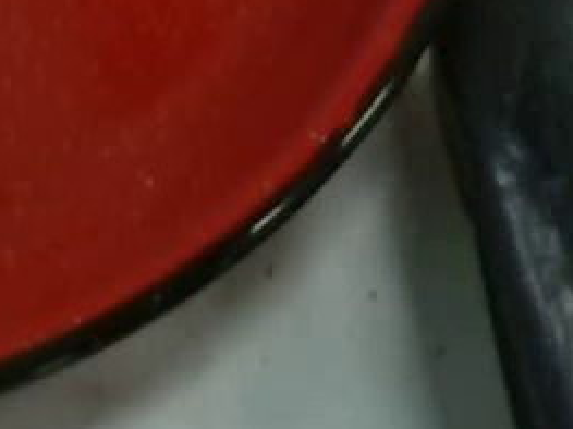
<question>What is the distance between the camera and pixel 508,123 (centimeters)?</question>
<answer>Approximately 19.8 centimeters.</answer>
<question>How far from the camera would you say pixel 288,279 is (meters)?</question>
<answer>Approximately 0.231 meters.</answer>
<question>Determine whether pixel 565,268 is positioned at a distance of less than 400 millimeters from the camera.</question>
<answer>Yes.</answer>
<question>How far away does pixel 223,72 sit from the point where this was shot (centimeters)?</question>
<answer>Approximately 23.0 centimeters.</answer>
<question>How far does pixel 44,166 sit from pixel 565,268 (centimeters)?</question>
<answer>Approximately 9.2 centimeters.</answer>
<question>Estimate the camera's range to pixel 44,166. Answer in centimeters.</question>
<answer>Approximately 23.3 centimeters.</answer>
